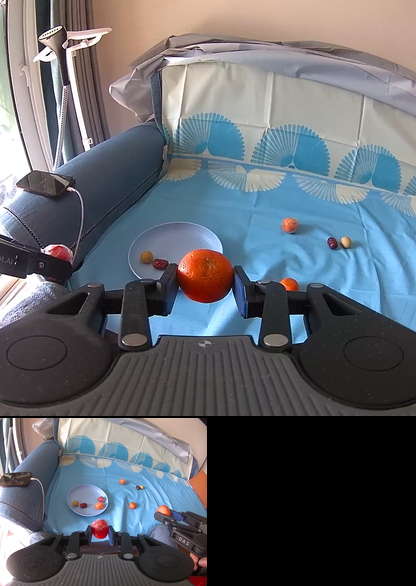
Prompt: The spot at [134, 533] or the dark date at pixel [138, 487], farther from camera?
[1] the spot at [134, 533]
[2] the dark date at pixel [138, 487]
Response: 2

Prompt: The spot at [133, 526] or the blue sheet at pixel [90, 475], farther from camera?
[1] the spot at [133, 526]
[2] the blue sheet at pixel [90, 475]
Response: 2

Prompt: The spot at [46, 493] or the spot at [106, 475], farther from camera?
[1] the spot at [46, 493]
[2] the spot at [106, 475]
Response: 2

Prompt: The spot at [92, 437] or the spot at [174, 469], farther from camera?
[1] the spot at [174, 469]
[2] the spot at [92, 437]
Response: 1

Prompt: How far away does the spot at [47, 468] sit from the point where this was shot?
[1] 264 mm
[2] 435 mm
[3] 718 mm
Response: 2

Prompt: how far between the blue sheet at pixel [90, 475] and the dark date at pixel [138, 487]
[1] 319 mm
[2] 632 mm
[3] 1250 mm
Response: 1

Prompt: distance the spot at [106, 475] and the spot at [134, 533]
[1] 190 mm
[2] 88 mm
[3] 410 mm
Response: 3

